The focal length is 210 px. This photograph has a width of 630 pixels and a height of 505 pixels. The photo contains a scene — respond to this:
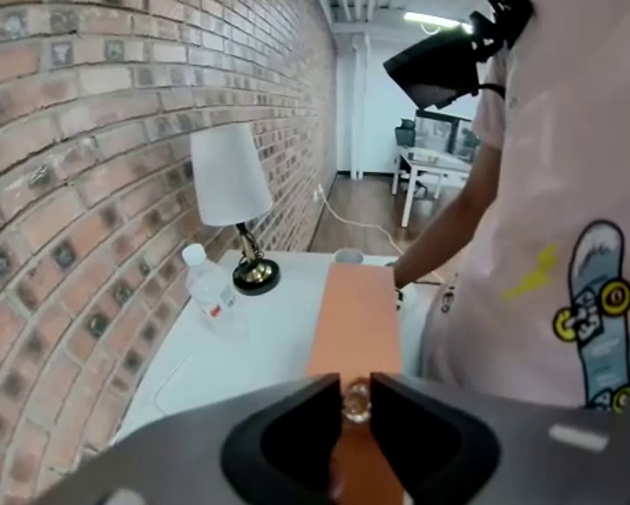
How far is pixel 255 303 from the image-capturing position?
1.564 ft

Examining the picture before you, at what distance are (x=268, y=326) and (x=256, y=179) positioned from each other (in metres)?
0.300

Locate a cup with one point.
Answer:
[348,259]

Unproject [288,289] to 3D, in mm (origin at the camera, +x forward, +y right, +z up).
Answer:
(509, -67, -92)

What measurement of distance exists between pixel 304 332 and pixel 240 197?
29.3 centimetres

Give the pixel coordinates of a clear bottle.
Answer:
(205, 288)

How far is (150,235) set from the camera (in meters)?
0.406

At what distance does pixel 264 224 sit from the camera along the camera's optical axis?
3.317 feet

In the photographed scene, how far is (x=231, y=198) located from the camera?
0.383 metres

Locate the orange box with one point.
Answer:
(361, 326)

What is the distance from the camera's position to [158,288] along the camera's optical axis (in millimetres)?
422

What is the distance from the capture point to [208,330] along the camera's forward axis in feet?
1.381

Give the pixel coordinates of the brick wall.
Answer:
(61, 158)

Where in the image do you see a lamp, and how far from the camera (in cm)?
(231,179), 37.5 cm

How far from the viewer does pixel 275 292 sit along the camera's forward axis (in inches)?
19.86

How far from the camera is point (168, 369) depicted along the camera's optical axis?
34.2cm

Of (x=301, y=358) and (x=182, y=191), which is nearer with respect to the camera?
(x=301, y=358)

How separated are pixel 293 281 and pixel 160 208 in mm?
368

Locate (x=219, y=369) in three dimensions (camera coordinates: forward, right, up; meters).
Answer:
(0.343, -0.187, -0.216)

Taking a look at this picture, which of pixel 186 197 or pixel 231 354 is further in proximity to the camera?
pixel 186 197
